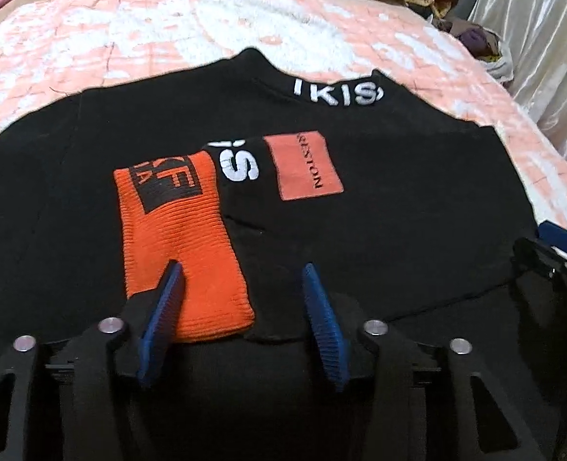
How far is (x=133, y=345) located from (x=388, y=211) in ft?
0.492

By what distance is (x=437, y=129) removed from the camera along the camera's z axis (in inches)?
9.36

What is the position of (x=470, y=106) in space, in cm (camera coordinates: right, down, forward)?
(26.5, -15.8, 33.0)

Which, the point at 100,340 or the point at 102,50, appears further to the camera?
the point at 102,50

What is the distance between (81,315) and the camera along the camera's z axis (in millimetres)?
95

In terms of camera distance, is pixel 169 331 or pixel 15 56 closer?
pixel 169 331

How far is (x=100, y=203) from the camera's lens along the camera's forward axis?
0.394ft

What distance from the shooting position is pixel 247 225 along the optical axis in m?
0.138

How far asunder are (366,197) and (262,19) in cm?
27.9

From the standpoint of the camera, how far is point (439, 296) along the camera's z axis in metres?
0.151

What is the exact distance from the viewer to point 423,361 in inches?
2.84

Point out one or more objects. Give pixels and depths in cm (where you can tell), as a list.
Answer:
- pale curtain (558, 8)
- black sweater (387, 227): 16.5 cm

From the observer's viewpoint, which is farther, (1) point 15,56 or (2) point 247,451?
(1) point 15,56

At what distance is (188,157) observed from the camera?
0.459 feet

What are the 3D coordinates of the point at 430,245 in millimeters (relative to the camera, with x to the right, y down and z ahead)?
(90, 11, 168)

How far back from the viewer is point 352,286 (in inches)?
5.57

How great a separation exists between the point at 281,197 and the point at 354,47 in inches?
11.10
